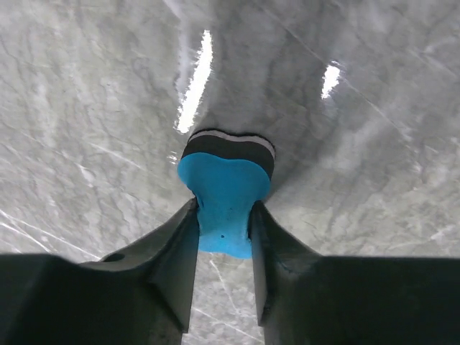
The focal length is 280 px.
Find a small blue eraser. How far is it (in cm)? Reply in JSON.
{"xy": [224, 190], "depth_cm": 12.0}
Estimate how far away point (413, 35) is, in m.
0.085
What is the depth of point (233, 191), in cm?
12.0
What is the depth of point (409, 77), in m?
0.093
